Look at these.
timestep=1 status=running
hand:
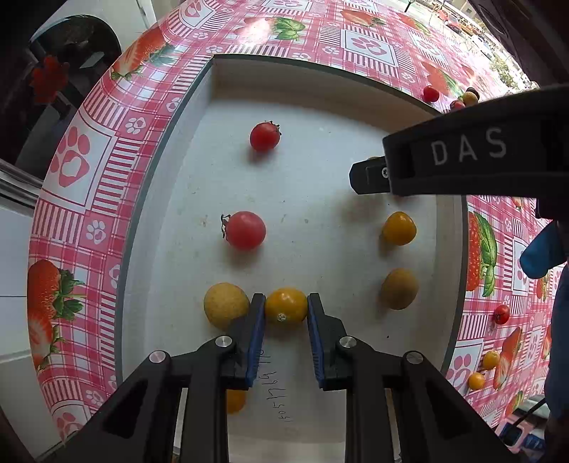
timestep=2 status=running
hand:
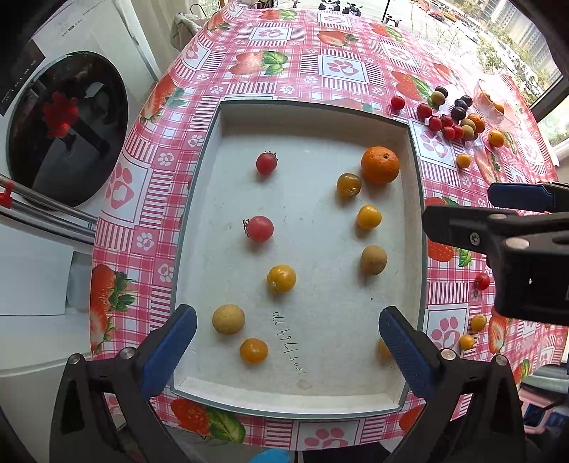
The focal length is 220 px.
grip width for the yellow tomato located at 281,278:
2.4 cm
